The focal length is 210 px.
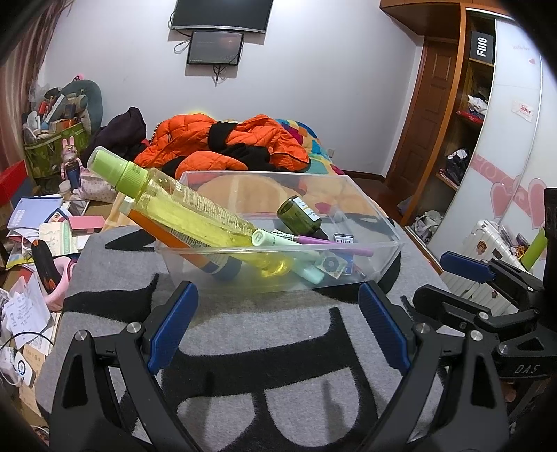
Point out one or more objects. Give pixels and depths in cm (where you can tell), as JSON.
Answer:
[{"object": "mint tube", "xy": [279, 240], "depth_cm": 19.9}, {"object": "wardrobe", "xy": [487, 132]}, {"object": "orange jacket", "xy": [223, 139], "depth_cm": 68.8}, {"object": "purple pen", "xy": [334, 243]}, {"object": "dark green bottle", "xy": [299, 216], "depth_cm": 28.2}, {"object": "tall yellow spray bottle", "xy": [181, 204], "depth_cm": 15.4}]

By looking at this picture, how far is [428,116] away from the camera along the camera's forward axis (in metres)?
1.611

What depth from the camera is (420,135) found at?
5.820ft

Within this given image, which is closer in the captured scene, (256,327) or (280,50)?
(256,327)

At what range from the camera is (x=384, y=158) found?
235.7cm

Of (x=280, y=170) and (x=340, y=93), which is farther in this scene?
(x=340, y=93)

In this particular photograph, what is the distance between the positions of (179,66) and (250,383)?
1.861 m

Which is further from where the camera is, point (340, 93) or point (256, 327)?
point (340, 93)

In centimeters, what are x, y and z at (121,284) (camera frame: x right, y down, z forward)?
(-18.5, 7.0, 19.4)

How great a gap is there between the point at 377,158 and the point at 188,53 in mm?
2283

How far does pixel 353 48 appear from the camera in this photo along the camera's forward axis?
1.396 meters

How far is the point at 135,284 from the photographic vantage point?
0.649 ft

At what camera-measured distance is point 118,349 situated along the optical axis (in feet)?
0.166

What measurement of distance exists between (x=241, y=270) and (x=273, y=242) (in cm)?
4.0

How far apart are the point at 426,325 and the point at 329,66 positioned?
6.850 ft

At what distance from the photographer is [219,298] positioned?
213mm

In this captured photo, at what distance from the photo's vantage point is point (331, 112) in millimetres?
1812

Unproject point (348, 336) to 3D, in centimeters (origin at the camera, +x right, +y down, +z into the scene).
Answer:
(7.4, 11.8, 19.7)
